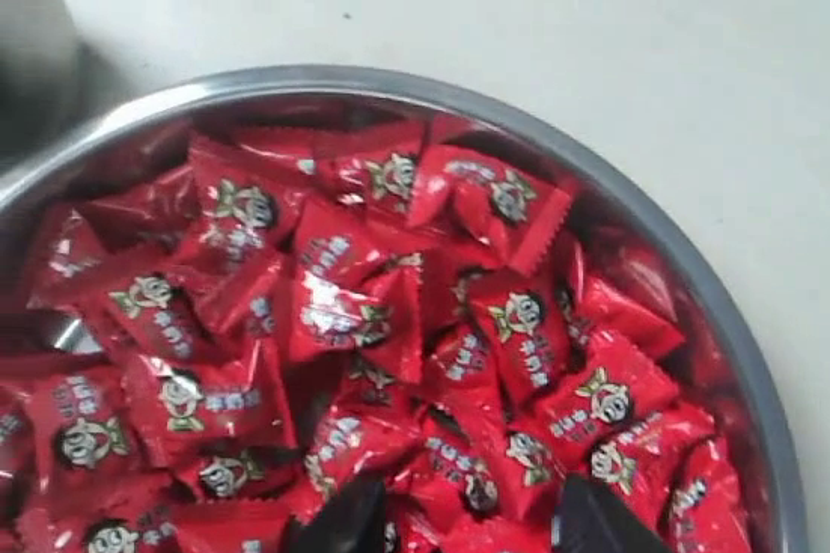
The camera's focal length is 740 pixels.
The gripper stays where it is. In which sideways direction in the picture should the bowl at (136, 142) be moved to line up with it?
Right
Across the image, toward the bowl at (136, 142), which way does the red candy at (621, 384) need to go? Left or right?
Left
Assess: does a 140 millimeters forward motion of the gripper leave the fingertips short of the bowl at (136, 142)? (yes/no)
No
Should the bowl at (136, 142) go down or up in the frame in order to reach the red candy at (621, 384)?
Down
